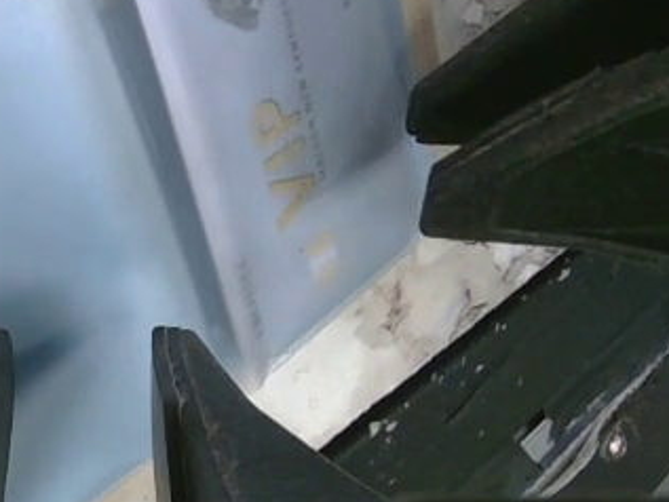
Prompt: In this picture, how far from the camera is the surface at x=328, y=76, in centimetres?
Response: 19.0 cm

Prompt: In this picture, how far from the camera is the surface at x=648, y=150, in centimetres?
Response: 16.0 cm

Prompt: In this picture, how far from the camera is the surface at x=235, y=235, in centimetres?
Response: 17.7 cm

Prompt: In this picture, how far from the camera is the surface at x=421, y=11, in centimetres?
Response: 21.6 cm

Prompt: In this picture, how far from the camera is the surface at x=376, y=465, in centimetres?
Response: 24.7 cm

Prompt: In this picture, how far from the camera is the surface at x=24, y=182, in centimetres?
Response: 14.0 cm

